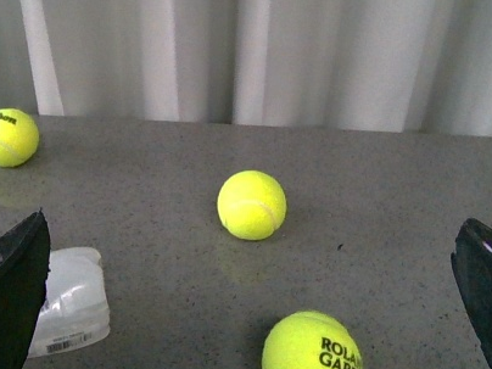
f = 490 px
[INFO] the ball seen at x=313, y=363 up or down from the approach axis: down
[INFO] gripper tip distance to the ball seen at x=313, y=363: 25 cm
